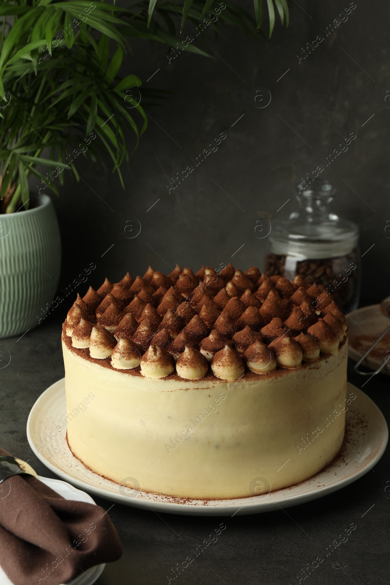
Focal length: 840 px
lens-to-spot at [282, 246] distance (inches):
32
depth of the tiramisu cake (inches):
22
sensor-to-glass jar lid distance (inches):
32
